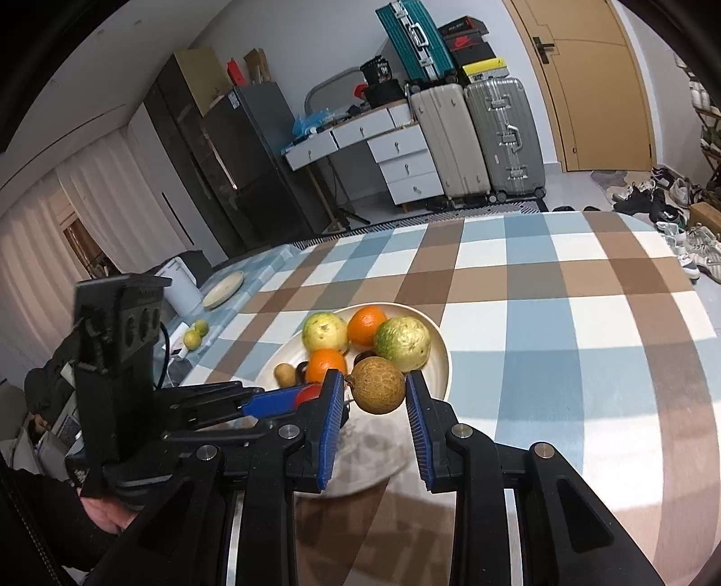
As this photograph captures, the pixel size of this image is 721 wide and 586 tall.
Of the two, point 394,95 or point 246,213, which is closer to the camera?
point 394,95

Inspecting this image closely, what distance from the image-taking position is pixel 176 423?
0.124m

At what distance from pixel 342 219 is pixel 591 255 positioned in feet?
6.912

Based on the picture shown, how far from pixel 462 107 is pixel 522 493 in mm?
1642

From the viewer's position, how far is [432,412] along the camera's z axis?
0.302ft

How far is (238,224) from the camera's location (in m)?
2.387

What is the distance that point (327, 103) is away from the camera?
1.692m

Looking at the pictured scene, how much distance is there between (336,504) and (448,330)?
182 millimetres

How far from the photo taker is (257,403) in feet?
0.554

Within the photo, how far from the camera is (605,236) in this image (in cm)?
25.1

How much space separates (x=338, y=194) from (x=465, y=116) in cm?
128.8

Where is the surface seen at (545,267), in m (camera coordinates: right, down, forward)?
(0.191, -0.050, 0.262)

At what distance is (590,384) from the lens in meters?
0.151

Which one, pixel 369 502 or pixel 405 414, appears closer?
pixel 369 502

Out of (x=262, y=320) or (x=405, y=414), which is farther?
(x=262, y=320)

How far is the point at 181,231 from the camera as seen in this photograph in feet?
8.781

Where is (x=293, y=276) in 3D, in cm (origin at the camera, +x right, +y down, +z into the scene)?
(-15.4, -6.9, 51.7)

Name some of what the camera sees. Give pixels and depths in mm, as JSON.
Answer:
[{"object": "flat dish", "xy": [223, 284], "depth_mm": 953}, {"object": "brown round fruit", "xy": [376, 386], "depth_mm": 118}]
